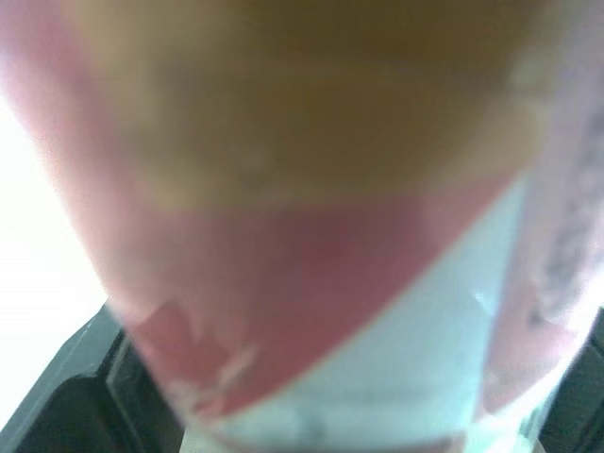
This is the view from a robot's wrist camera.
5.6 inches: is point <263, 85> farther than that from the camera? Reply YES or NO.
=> NO
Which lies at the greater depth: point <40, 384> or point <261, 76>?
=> Point <261, 76>
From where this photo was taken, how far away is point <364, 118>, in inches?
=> 4.4 inches
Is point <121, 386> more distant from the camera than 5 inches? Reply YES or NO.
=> NO
